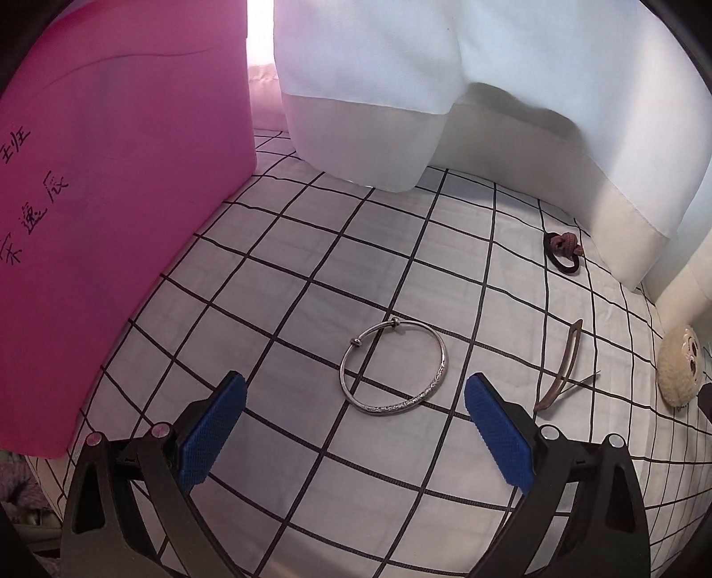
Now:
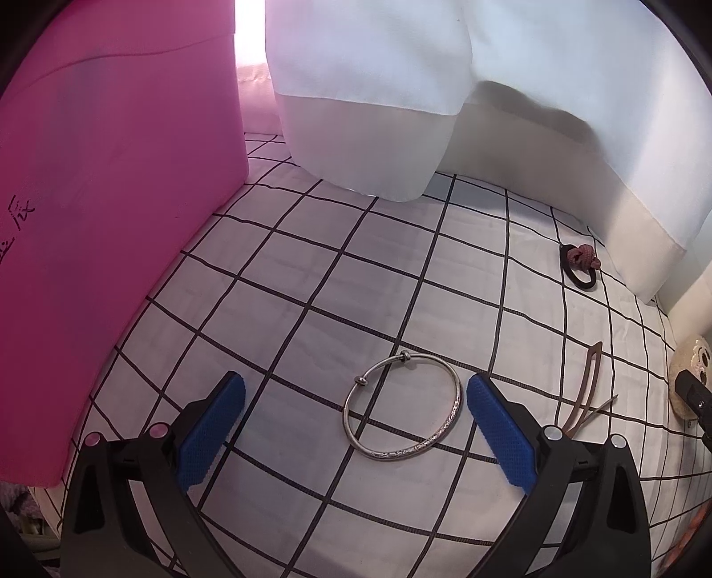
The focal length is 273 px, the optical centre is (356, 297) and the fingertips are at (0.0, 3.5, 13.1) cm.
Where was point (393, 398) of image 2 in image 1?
[384, 359]
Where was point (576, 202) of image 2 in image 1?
[562, 195]
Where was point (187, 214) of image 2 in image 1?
[200, 200]
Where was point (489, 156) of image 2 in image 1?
[478, 152]
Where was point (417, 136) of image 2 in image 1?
[410, 134]
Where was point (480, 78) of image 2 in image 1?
[470, 80]
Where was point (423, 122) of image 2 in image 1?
[416, 120]
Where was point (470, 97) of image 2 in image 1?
[460, 98]
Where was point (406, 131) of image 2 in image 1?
[400, 130]
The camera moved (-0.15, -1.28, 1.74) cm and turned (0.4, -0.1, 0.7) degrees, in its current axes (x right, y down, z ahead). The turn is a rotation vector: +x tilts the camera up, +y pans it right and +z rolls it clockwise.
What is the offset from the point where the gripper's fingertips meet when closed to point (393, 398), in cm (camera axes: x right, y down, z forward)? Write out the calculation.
Same point in image 1: (384, 359)
Lens distortion: too large to triangulate
Depth by eye ≈ 11.1 cm
Right of the camera ≈ 1.6 cm
Down from the camera ≈ 4.4 cm
Offset = (right, down, depth) - fingertips = (1.6, 4.4, 11.1) - (0.0, 3.5, 13.1) = (1.6, 0.9, -2.0) cm
Between the fingers? yes
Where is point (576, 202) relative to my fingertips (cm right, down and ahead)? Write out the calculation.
Same point in image 1: (562, 195)
Lens distortion: too large to triangulate
Depth by eye ≈ 17.5 cm
Right of the camera ≈ 19.8 cm
Down from the camera ≈ -8.5 cm
Offset = (right, down, depth) - fingertips = (19.8, -8.5, 17.5) - (0.0, 3.5, 13.1) = (19.8, -12.0, 4.4) cm
Between the fingers? no
